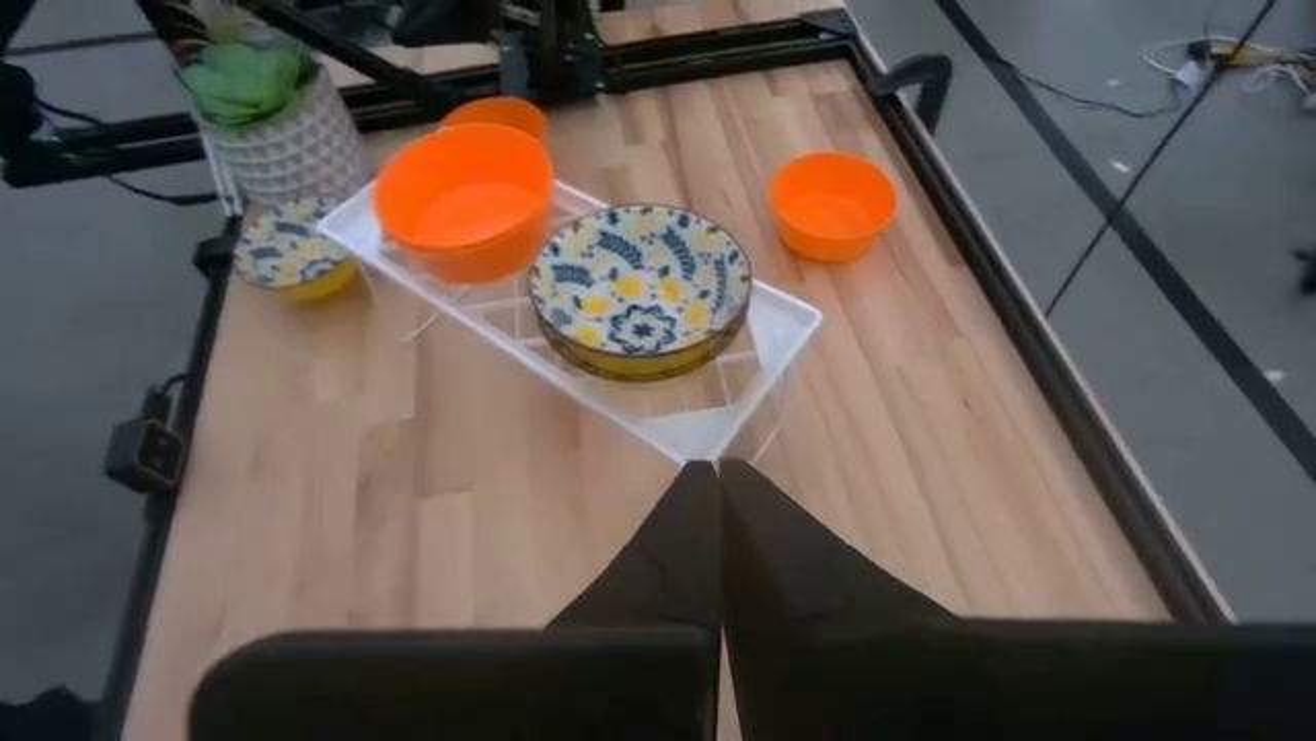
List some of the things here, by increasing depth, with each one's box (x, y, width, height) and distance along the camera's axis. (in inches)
1. white dish rack: [319, 181, 503, 282]; 15.4 in
2. blue floral patterned bowl: [531, 204, 222, 177]; 16.2 in
3. orange plastic bowl: [374, 123, 179, 159]; 19.1 in
4. black power adapter: [105, 377, 82, 117]; 20.3 in
5. potted succulent plant: [171, 0, 199, 204]; 24.0 in
6. blue floral patterned bowl: [234, 196, 122, 105]; 25.9 in
7. orange plastic bowl: [769, 152, 130, 109]; 26.7 in

